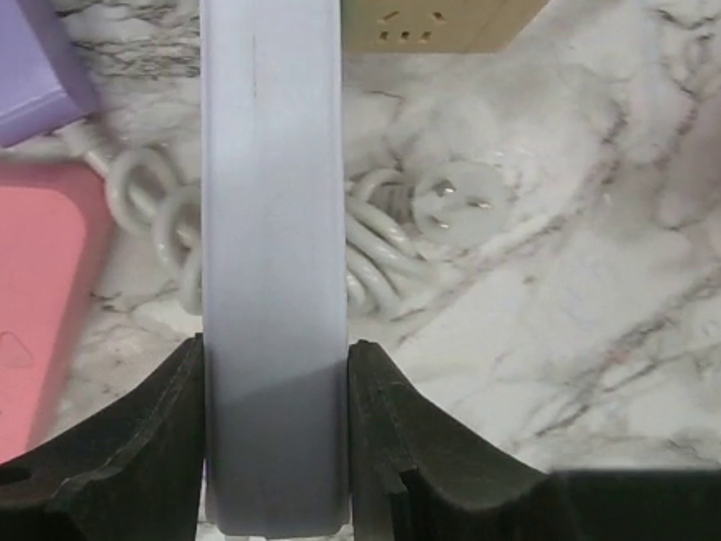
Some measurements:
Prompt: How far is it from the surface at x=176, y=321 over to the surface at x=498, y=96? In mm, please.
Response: 172 mm

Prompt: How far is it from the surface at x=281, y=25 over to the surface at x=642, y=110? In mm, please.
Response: 218 mm

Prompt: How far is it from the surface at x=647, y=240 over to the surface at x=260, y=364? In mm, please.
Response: 246 mm

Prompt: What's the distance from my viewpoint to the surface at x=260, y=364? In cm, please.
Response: 13.1 cm

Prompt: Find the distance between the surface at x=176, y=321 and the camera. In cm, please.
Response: 28.5 cm

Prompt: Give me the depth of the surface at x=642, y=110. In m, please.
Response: 0.298 m

